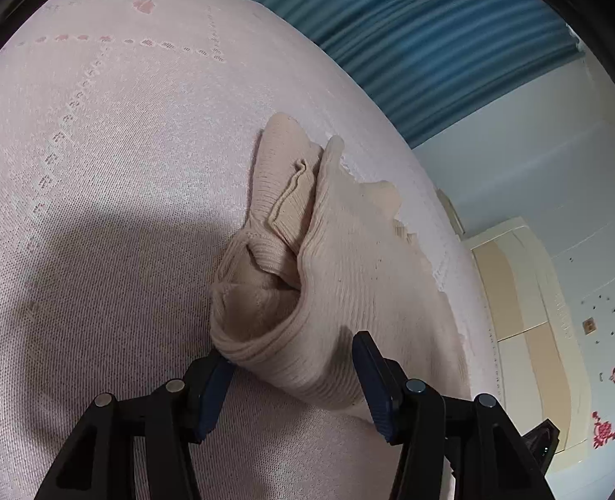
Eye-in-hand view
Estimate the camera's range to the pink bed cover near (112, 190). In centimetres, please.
Depth: 9.9 cm.
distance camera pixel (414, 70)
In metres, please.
Pixel (414, 70) sits about 1.502 m away.
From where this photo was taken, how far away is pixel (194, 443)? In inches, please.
The depth is 2.1 in.
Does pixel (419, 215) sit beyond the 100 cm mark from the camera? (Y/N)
N
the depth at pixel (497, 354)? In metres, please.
Somewhere near 1.107 m.
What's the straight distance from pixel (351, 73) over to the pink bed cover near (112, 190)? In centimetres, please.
Roughly 208.1 cm.
